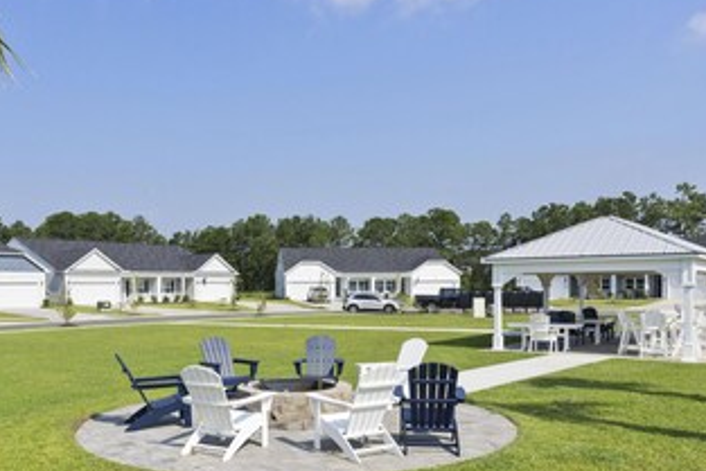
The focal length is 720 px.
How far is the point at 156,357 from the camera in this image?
20297 mm

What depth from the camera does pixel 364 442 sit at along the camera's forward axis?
8.59m

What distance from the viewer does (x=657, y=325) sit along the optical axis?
64.7 ft

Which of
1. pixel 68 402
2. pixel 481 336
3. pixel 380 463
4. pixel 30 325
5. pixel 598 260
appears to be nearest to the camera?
pixel 380 463

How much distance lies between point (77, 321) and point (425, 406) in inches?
1496

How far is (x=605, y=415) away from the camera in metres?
10.8

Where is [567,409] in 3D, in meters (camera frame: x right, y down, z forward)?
(3.32, 2.76, 11.38)

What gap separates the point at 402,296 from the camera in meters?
72.0

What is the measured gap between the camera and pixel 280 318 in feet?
147

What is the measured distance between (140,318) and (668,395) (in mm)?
37152

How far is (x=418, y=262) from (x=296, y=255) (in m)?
12.9

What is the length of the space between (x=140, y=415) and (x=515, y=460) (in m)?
4.87

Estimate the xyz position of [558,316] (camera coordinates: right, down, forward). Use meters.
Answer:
(7.05, 2.92, 25.57)

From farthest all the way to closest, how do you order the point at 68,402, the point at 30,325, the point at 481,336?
1. the point at 30,325
2. the point at 481,336
3. the point at 68,402

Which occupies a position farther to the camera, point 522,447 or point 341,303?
point 341,303

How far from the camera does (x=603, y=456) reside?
821 cm

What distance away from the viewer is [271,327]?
3495cm

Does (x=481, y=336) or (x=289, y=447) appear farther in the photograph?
(x=481, y=336)

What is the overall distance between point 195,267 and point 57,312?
21.4 meters

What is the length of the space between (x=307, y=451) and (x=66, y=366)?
11.4 metres

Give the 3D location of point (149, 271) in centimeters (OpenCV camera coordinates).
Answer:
(-1937, 354, 6652)

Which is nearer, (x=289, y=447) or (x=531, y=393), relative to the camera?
(x=289, y=447)

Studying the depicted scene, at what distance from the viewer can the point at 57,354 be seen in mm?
20421
